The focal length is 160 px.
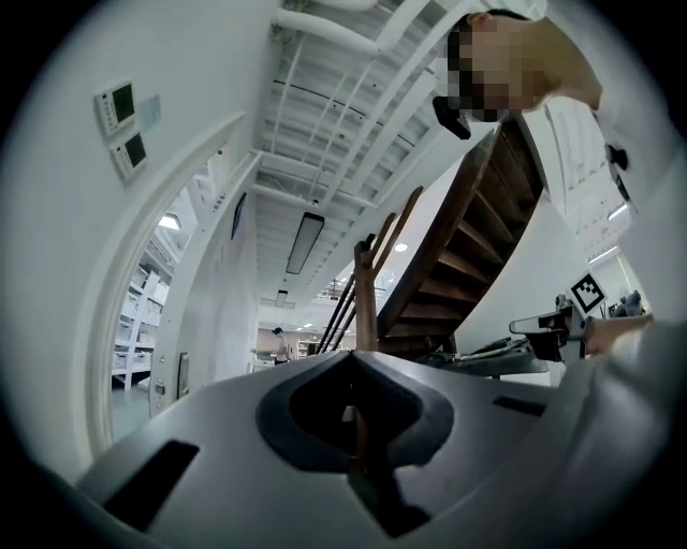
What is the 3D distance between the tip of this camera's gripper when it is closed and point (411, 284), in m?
1.182

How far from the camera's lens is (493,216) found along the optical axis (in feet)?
3.344

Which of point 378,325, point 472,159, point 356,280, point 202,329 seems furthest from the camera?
point 356,280

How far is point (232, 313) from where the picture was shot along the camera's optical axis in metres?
1.328

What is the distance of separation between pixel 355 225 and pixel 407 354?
1.625 meters

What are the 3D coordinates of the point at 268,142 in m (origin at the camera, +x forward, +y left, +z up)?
(0.979, 0.617, 1.028)

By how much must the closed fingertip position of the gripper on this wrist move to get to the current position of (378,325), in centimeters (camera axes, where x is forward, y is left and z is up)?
(134.3, -27.7, -43.6)

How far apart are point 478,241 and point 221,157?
1.800m

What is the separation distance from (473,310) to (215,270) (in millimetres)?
2463

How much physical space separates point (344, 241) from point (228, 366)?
6.270 feet

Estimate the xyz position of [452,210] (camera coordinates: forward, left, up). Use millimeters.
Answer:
(944, -709, 426)

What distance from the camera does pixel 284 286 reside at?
140.52 inches

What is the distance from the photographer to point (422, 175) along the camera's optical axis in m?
1.055

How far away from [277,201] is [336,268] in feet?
4.104

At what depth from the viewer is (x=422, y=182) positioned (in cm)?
111.3

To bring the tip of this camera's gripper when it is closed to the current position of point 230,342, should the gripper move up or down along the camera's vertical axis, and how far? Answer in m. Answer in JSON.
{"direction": "down", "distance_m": 0.644}

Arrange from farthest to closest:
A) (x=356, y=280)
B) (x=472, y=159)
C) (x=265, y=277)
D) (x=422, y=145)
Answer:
(x=265, y=277) → (x=356, y=280) → (x=422, y=145) → (x=472, y=159)

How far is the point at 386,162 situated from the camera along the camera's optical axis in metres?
1.195

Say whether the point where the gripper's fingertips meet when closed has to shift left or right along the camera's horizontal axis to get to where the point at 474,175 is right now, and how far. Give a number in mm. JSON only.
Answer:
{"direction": "right", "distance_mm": 815}

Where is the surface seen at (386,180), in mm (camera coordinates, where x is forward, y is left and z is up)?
(1350, -361, 857)

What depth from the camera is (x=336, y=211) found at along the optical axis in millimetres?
1712

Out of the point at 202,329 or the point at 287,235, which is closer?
the point at 202,329

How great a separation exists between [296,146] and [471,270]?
1884 mm

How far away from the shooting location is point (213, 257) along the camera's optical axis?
487 millimetres

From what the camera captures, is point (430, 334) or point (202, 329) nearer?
point (202, 329)

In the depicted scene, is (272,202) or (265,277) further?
(265,277)

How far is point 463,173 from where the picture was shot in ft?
2.854
